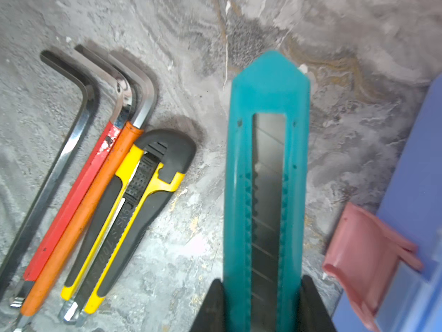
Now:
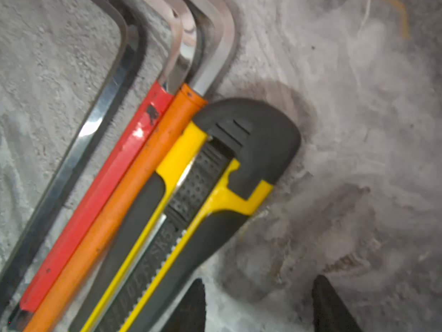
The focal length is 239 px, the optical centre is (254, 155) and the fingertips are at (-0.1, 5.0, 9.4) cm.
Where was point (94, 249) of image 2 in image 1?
[78, 229]
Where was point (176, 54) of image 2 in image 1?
[120, 104]
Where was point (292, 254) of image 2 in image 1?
[203, 212]
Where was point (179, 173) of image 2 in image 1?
[130, 174]
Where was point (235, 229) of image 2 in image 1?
[166, 201]
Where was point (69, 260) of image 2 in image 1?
[60, 239]
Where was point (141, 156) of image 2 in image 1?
[104, 166]
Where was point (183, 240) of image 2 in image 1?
[136, 212]
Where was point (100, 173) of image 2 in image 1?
[77, 180]
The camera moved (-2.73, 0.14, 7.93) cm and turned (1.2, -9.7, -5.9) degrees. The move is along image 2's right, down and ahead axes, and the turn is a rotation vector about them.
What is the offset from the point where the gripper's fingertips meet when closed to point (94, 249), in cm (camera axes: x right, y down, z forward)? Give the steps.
Match in image 1: (78, 229)
Lens distortion: small
With the camera's turn undone = (78, 229) rotated by (-1.2, 9.7, 5.9) degrees = (127, 212)
Shift in y = 212 - 249 = -37 px
Pixels from centre = 212 - 155 = 57 px
Depth = (focal length × move down - pixels from centre × move ahead) / shift = (239 × 0.14 - 57 × 7.93) / (-37) = (33.46 - 452.01) / (-37) = -418.55 / (-37) = 11.3 cm
Right of the camera ≈ -7.6 cm
Down from the camera ≈ 4.2 cm
From the fingertips = (right, down, depth) - fingertips = (-7.6, 4.2, 11.3) - (-0.1, 5.0, 9.4) = (-7.5, -0.8, 1.9) cm
If I closed now, would that point be between the fingertips? no
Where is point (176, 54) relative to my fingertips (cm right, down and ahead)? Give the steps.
Match in image 1: (120, 104)
Lens distortion: small
With the camera's turn undone = (120, 104) rotated by (-1.2, 9.7, 5.9) degrees = (174, 102)
Shift in y = 102 - 54 = 48 px
Pixels from centre = 102 - 155 = -53 px
Depth = (focal length × move down - pixels from centre × move ahead) / shift = (239 × 0.14 - (-53) × 7.93) / 48 = (33.46 - (-420.29)) / 48 = 453.75 / 48 = 9.5 cm
Right of the camera ≈ -3.1 cm
Down from the camera ≈ -3.7 cm
From the fingertips = (right, down, depth) - fingertips = (-3.1, -3.7, 9.5) - (-0.1, 5.0, 9.4) = (-3.0, -8.7, 0.1) cm
If I closed now, would that point be between the fingertips? no
